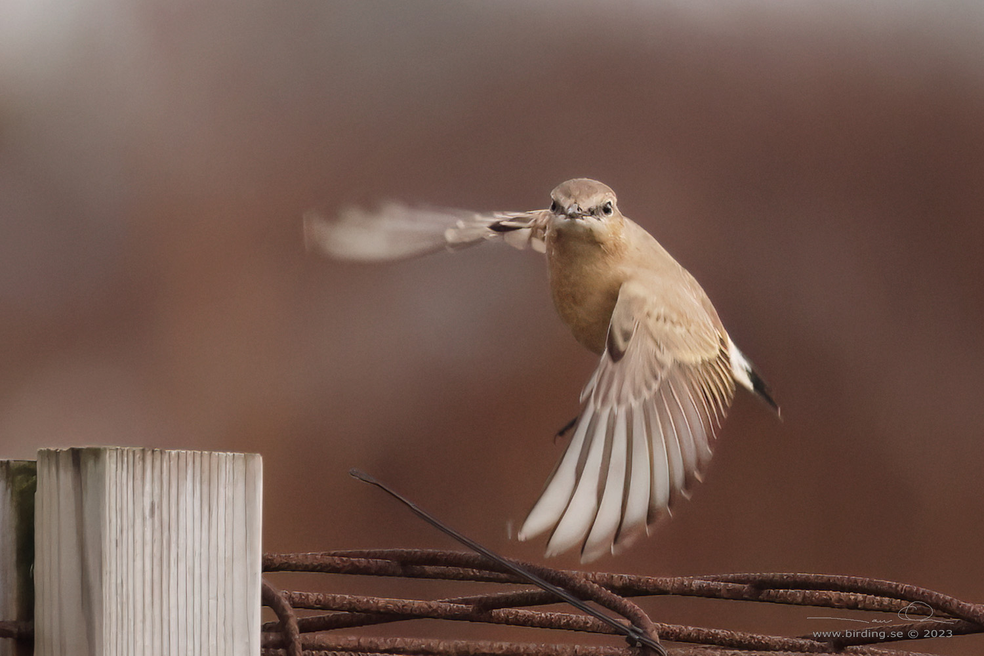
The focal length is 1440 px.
Input: What's the distance from my viewpoint to the bird in flight?
Output: 47.5 cm, roughly.
